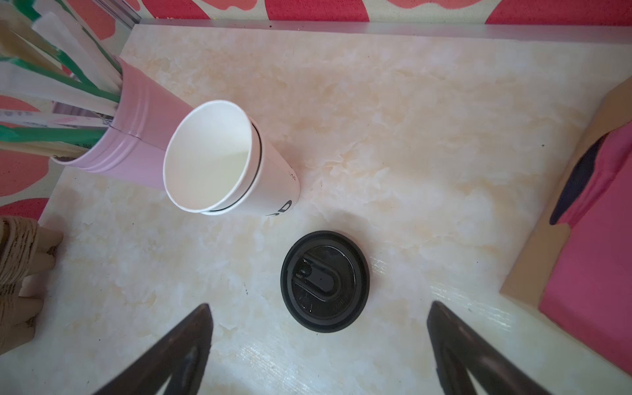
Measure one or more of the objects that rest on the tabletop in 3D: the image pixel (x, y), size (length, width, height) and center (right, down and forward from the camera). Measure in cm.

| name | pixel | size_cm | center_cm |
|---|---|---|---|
| black plastic cup lid | [325, 280] | [8.5, 8.1, 4.7] | [1.2, 7.7, 23.0] |

